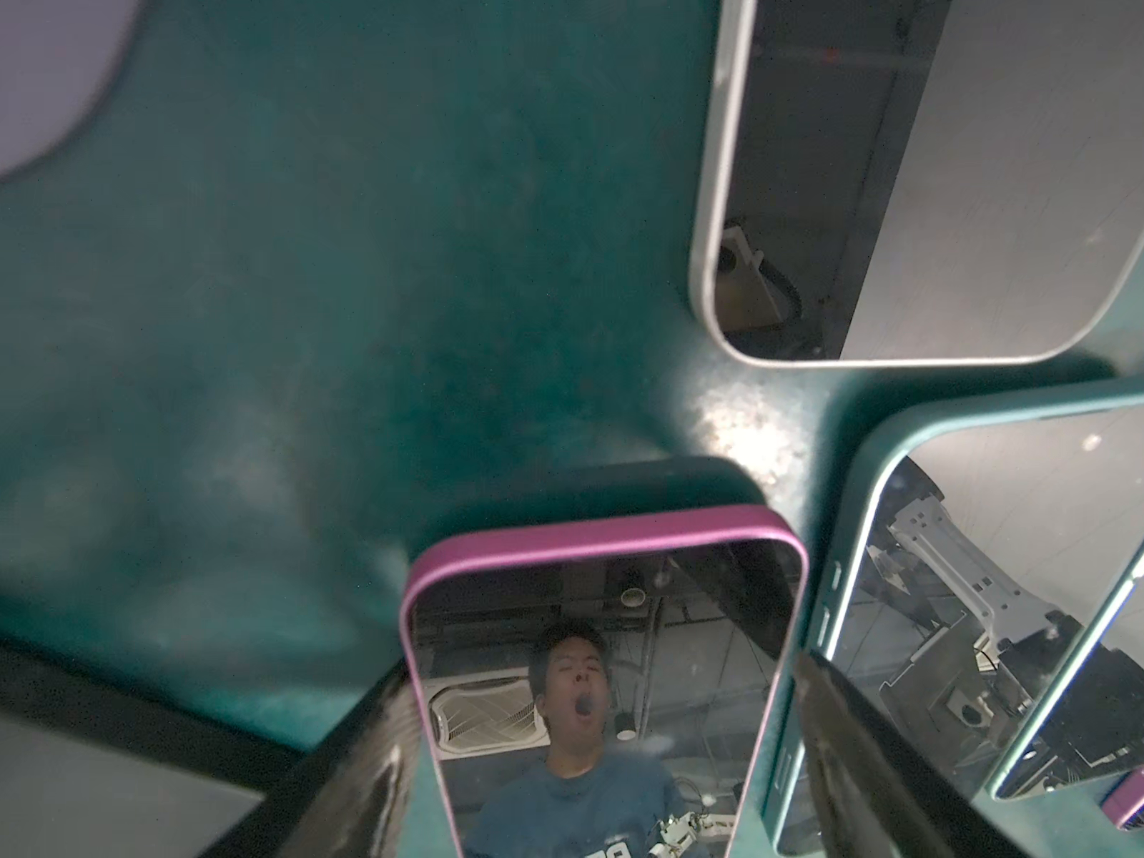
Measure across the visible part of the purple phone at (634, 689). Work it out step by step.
Physical span ≈ 7.2 cm
Endpoints: (420, 712), (780, 675)
Apparent span = √((780 - 420)² + (712 - 675)²) = 362 px
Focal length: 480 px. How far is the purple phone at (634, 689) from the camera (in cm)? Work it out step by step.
Distance = focal length × physical span / apparent span = 480 × 7.2 / 362 = 9.5 cm
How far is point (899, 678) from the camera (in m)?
0.12
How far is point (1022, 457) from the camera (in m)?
0.09
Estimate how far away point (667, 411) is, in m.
0.08
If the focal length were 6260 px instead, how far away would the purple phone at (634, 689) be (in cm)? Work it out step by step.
Distance = focal length × physical span / apparent span = 6260 × 7.2 / 362 = 124.5 cm
